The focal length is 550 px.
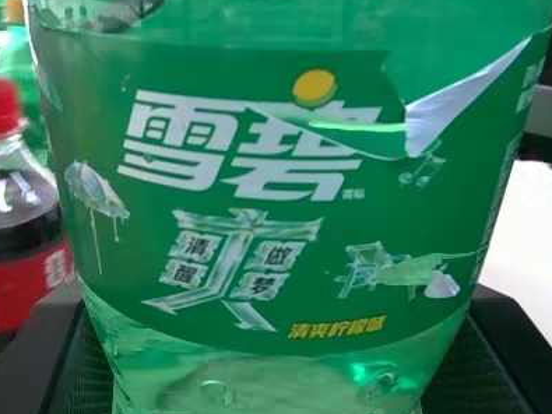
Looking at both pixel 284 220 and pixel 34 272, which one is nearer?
pixel 284 220

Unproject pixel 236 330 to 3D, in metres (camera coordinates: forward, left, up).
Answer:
(0.062, 0.004, -0.014)

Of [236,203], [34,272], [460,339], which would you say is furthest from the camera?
[34,272]

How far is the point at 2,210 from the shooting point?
201mm

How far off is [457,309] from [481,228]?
11 mm

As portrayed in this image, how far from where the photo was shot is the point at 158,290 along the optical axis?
0.199 ft

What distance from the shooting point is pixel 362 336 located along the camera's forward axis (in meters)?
0.06

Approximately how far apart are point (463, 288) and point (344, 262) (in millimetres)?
17

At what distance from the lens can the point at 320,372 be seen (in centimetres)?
6.4

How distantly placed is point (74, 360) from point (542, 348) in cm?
5.9

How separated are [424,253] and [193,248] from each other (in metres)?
0.02

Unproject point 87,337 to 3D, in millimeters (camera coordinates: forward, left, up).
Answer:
(73, 26, -18)

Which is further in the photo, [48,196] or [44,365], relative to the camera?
[48,196]

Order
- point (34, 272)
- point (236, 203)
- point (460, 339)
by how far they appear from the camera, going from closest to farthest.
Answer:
point (236, 203)
point (460, 339)
point (34, 272)

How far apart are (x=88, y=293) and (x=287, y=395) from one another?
0.03 metres

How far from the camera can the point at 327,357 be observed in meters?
0.06

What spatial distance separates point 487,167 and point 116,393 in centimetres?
5.7

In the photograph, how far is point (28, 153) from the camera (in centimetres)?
22.0

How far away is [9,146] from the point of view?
206 millimetres

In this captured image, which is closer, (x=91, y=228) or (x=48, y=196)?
(x=91, y=228)

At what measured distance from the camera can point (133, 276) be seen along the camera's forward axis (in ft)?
0.20

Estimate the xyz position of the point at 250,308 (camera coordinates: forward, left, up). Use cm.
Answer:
(6.0, 0.3, -1.1)

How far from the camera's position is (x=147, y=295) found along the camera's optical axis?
6.1 centimetres
